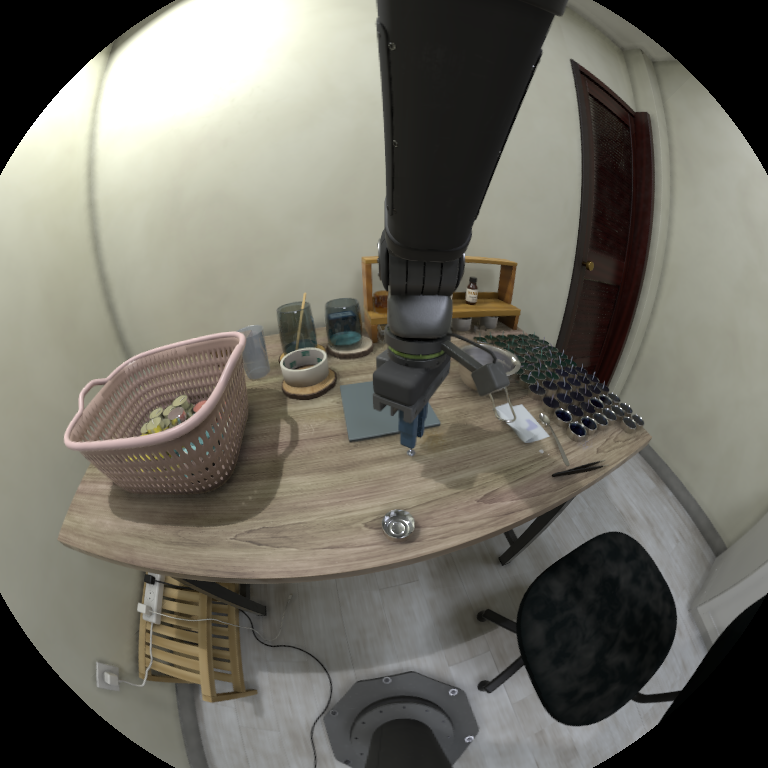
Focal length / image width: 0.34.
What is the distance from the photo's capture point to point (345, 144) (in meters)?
0.502

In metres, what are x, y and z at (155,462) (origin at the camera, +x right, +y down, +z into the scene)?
(-0.287, 0.098, 0.232)

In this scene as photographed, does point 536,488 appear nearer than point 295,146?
Yes

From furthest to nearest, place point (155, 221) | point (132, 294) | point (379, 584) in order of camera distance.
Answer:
point (379, 584) > point (132, 294) > point (155, 221)

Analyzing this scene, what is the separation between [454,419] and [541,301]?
2.725 feet

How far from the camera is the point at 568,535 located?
2.742 ft

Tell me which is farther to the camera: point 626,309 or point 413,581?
point 626,309

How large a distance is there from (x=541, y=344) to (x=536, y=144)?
0.757 m

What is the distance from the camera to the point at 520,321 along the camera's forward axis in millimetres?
957

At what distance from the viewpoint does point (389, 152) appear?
0.089 m

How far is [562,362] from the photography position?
56.7 centimetres

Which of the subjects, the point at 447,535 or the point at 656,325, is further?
the point at 656,325

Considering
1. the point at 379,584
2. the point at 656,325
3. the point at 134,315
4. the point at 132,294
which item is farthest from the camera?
the point at 656,325

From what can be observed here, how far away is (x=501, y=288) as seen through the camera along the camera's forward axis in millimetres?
771

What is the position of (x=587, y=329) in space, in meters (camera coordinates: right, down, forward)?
(1.092, -0.292, 1.099)

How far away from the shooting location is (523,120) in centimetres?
48.7

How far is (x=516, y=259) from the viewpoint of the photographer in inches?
31.55

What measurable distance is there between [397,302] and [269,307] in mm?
626

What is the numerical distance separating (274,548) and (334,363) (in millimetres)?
424

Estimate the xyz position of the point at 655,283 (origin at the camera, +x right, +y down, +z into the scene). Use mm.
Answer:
(1539, -570, 838)

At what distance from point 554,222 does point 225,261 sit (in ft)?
3.792

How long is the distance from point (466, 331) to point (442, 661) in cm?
110.1

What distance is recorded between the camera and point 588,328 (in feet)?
3.610
